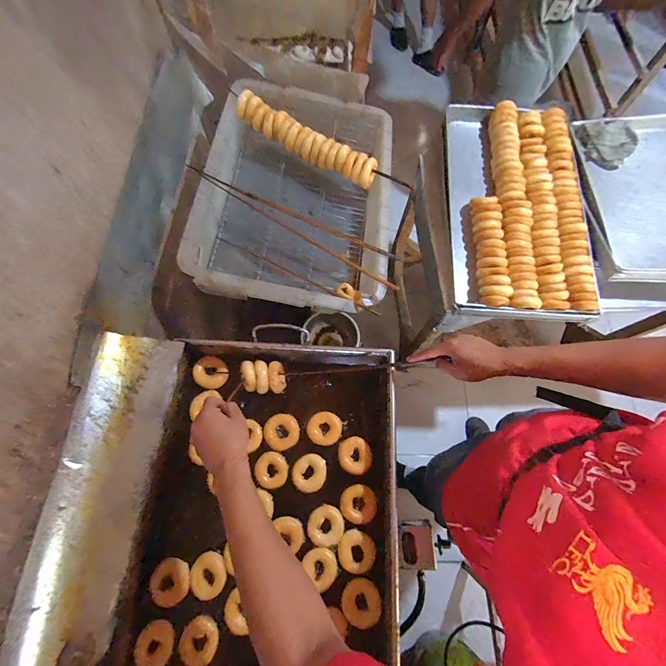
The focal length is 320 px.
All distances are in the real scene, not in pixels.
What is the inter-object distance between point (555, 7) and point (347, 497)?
5.033 ft

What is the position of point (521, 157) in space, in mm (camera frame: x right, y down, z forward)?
(545, -505, 932)

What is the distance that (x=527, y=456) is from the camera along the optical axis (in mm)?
438

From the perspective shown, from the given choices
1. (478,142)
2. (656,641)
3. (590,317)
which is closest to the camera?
(656,641)

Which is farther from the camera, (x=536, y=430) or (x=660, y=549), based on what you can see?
(x=536, y=430)

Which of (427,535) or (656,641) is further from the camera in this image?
(427,535)

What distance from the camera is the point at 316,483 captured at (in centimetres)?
67.7

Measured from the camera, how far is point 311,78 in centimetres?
100.4

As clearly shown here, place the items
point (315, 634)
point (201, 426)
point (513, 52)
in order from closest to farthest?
point (315, 634), point (201, 426), point (513, 52)

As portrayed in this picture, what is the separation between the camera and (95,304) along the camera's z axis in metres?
0.634

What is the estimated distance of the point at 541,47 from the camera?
3.631ft

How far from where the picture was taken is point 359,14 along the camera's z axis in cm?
84.2

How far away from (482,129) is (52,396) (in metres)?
1.264

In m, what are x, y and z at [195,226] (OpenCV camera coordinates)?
(-0.336, -0.259, 0.787)

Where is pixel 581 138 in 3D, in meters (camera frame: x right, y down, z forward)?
(0.738, -0.576, 0.958)

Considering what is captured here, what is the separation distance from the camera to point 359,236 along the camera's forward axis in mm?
927

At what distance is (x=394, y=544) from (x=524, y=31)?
1.548 meters

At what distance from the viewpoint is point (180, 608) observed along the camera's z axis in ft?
1.963

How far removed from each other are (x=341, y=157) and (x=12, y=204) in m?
0.701

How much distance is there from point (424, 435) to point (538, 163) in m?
1.113

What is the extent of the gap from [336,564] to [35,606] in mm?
478

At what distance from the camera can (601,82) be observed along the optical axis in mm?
1961
